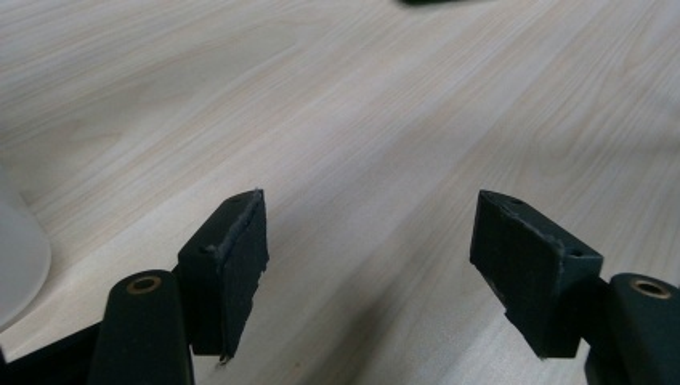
Determine whether pixel column 72, row 56 is positioned farther from the camera than pixel column 259, row 366. Write 1 for yes and 0 for no.
=> 1
Measure how far pixel column 201, row 251 and pixel column 82, row 312 are from each other. In centimeters, please.
=> approx. 10 cm
Range to pixel column 82, row 312, in centimeters?
=> approx. 13 cm
Could you tell me how far apart pixel column 659, row 308 and pixel column 178, row 207 really are, in centimeters?
=> approx. 16 cm
Check which of pixel column 178, row 207 and pixel column 201, row 251 is farther from the camera.
=> pixel column 178, row 207
Hey, which is nearer the camera, pixel column 103, row 66 or pixel column 659, row 308?
=> pixel column 659, row 308
